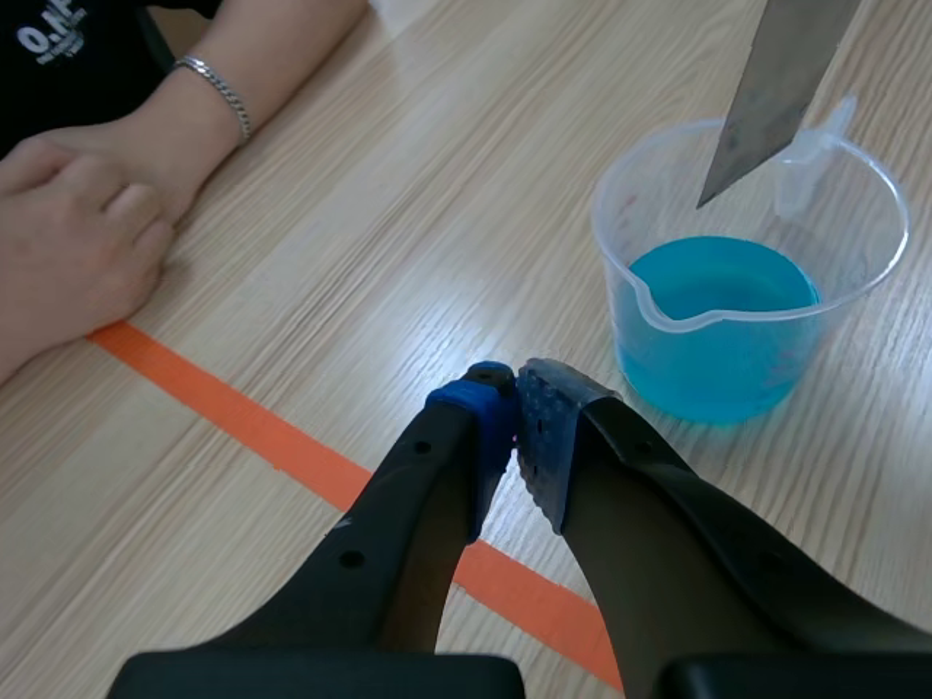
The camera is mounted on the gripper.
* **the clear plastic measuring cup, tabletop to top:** 8.6cm
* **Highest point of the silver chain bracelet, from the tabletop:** 5.7cm
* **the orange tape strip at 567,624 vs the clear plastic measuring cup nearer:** the clear plastic measuring cup
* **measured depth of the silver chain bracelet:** 38.0cm
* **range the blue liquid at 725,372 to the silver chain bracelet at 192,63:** 38.9cm
